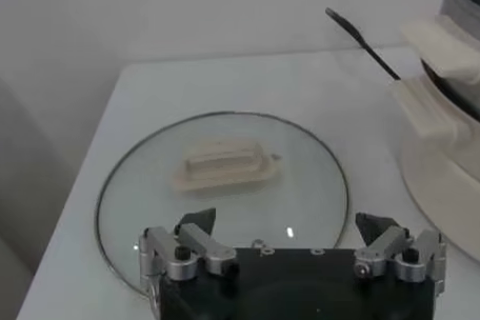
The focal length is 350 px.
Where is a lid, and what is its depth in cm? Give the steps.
Pixel: (239, 162)
Endpoints: (95, 221), (338, 164)
Size in pixels = √((338 − 95)² + (221 − 164)²) = 250 px
True size ≈ 27.8 cm
Depth = focal length × true size ÷ size in pixels = 350 × 27.8 ÷ 250 = 38.9 cm
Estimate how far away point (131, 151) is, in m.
0.44
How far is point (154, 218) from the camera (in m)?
0.36
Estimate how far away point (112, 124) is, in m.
0.49
